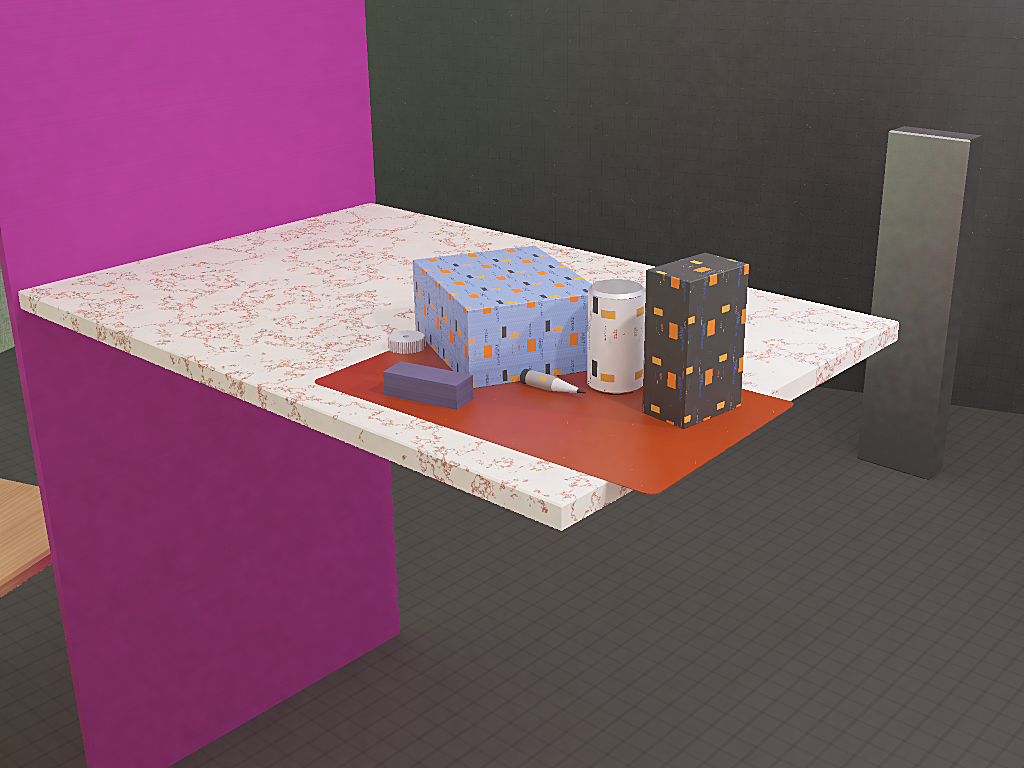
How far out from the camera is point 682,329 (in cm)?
132.1

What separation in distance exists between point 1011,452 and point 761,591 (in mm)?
1089

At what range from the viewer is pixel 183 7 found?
1.948m

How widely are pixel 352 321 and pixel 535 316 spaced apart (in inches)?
13.44

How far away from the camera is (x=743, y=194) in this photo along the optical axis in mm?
3832

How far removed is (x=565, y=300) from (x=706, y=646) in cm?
137.0

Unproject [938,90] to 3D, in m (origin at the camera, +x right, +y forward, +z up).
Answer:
(1.191, 3.508, 0.819)

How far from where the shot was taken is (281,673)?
8.068 ft

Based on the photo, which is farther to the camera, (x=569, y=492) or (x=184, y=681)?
(x=184, y=681)

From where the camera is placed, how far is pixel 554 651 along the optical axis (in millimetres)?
2625

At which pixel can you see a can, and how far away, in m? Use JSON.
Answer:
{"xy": [616, 336], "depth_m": 1.419}

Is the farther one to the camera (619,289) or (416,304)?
(416,304)

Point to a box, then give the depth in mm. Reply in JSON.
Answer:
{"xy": [694, 338], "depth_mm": 1326}

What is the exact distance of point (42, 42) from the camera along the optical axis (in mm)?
1794

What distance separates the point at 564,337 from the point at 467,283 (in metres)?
0.140

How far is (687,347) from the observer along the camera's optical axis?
4.337 ft

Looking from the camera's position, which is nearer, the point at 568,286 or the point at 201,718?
the point at 568,286

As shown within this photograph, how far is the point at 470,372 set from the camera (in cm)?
146.6

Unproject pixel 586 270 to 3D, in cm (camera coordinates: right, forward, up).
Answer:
(11.3, 191.4, 17.3)
